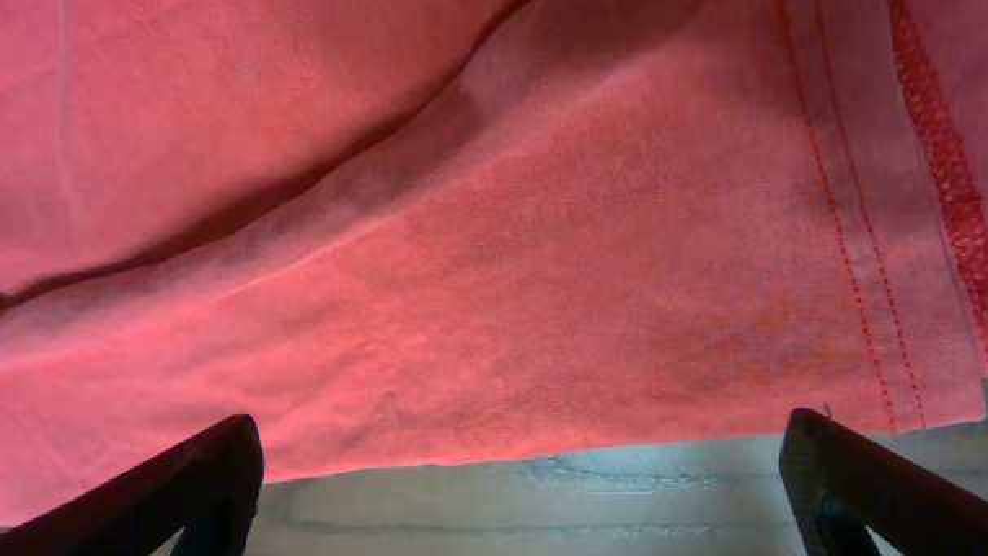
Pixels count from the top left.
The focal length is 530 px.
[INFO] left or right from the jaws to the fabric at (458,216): Left.
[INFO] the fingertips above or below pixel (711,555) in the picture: Above.
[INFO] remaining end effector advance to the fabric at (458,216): 2.8in.
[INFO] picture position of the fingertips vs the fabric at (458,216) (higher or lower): Lower.
